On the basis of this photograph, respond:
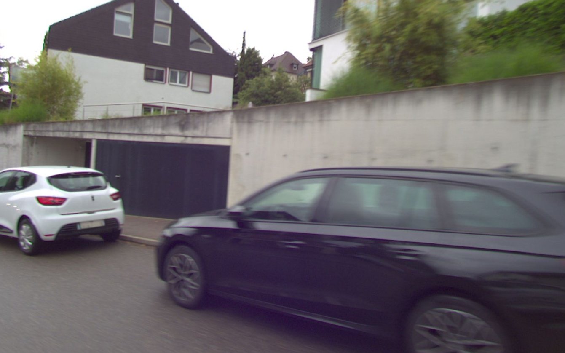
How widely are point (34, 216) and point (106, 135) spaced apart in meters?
6.42

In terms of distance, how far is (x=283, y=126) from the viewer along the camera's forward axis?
8.88m

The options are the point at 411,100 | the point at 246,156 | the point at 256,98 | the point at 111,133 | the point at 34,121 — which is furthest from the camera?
the point at 256,98

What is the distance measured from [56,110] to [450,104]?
17455mm

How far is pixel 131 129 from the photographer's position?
38.6ft

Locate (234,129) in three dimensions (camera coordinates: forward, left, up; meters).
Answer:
(9.71, 1.14, 1.08)

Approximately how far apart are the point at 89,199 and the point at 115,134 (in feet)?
18.8

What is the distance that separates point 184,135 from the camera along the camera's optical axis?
10609 mm

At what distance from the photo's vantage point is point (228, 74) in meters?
29.6

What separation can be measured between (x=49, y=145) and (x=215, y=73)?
15.2 metres

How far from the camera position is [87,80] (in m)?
24.7

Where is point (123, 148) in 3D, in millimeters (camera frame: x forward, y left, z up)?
(12042, 4700, 810)

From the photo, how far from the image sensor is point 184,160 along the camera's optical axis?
35.0 feet

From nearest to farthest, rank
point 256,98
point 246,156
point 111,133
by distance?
1. point 246,156
2. point 111,133
3. point 256,98

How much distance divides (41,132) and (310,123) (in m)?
11.0

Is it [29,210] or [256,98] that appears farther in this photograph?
[256,98]

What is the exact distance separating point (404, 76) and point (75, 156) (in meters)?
13.0

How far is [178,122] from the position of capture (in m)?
10.7

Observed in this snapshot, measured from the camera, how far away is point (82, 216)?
6888 millimetres

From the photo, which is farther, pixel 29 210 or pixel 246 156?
pixel 246 156

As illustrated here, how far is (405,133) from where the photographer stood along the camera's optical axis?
24.3ft

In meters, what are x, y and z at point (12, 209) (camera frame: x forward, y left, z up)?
(6.82, 4.57, -0.54)

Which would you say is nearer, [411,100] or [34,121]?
[411,100]
